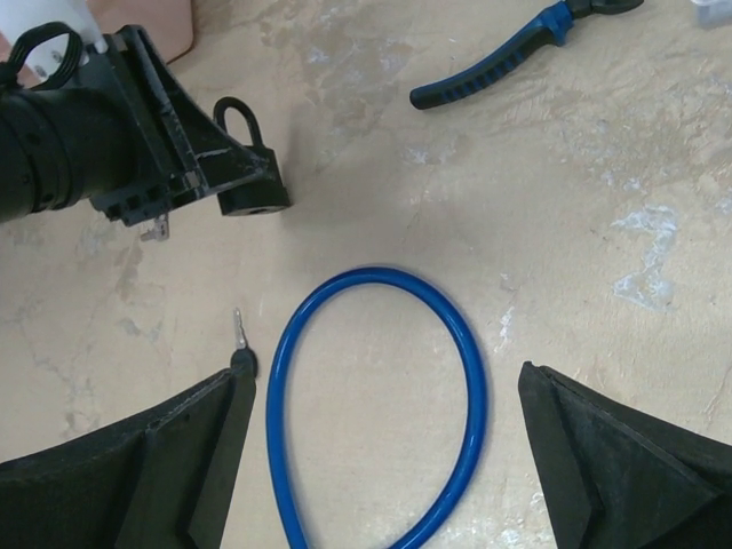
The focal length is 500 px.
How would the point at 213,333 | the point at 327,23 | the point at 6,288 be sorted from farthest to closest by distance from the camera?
1. the point at 6,288
2. the point at 213,333
3. the point at 327,23

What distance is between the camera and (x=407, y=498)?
0.333 meters

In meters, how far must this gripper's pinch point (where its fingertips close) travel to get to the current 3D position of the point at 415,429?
0.202

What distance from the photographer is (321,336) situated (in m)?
0.382

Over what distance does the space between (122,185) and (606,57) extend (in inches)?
11.55

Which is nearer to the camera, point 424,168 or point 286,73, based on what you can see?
point 424,168

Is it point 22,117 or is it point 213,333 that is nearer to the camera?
point 22,117

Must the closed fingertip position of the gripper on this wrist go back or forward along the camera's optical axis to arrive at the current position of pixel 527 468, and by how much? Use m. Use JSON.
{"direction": "forward", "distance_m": 0.147}

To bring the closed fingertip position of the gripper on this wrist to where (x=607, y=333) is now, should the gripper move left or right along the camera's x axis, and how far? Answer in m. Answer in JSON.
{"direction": "right", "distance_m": 0.133}

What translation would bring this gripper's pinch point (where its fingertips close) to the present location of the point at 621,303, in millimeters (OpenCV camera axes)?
(139, -21, 127)

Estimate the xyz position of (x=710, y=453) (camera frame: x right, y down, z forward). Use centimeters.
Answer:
(5.3, 2.8, 7.3)

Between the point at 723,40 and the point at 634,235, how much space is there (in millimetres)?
113

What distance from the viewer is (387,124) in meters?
0.367

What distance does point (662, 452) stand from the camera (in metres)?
0.075

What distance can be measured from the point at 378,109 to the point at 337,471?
270mm

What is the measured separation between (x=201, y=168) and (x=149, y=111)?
45 millimetres

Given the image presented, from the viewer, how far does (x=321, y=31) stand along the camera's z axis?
40.8 centimetres

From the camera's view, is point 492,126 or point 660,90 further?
point 492,126

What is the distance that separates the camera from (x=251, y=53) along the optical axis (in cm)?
45.1

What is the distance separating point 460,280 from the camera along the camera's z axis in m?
0.326

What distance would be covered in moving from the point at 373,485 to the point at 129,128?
273mm

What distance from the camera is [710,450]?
7.5 centimetres

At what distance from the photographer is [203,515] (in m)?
0.109

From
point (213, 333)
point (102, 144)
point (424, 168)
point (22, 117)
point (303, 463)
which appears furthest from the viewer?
point (213, 333)

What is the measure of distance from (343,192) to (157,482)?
1.019 feet

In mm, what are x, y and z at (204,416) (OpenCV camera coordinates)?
(-36, 32, 112)

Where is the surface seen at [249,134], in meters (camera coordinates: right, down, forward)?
(-0.101, -0.122, 0.439)
